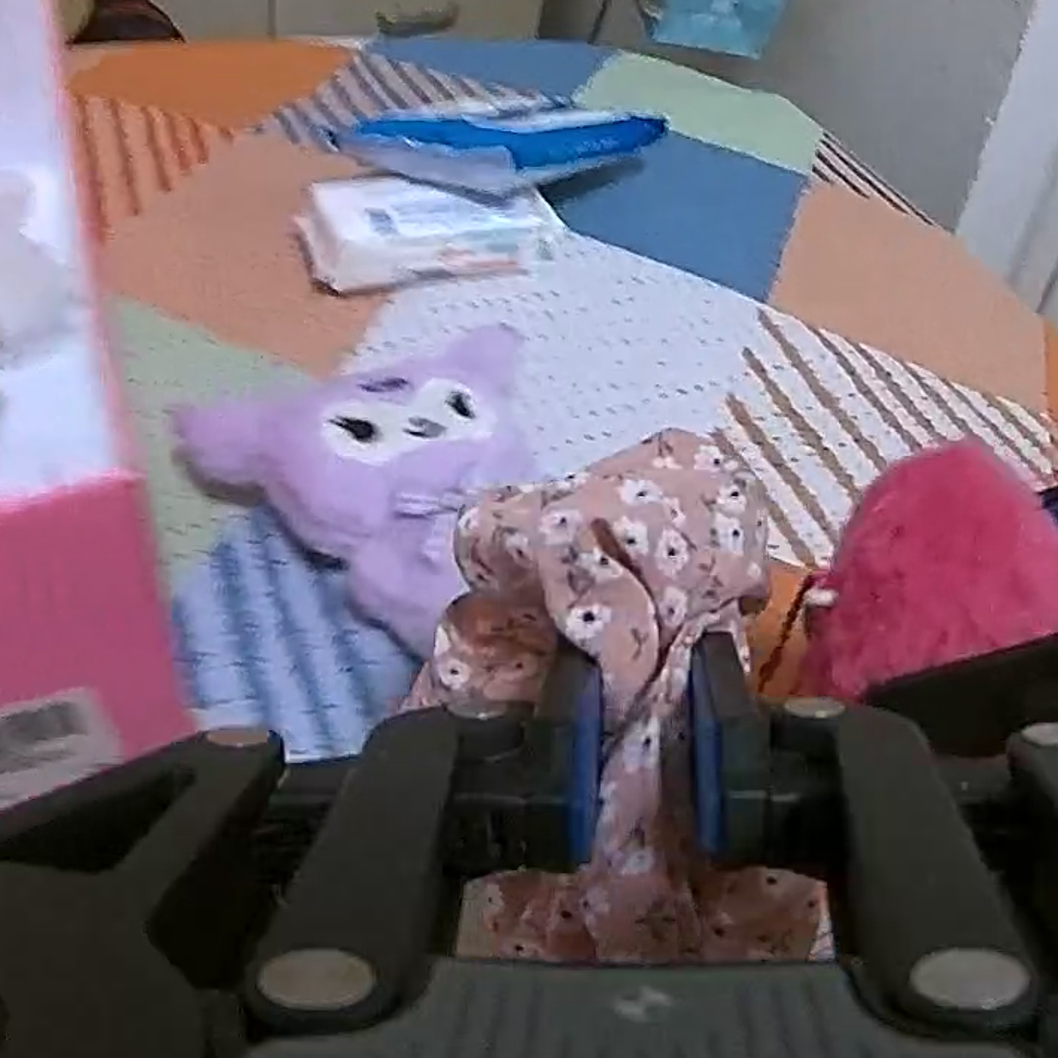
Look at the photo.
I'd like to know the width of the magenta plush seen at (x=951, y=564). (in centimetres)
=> 4.7 centimetres
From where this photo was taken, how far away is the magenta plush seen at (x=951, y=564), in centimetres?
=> 18.7 centimetres
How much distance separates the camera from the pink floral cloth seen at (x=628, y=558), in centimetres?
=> 14.7 centimetres
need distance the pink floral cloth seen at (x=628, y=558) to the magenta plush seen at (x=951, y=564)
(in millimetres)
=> 69 millimetres
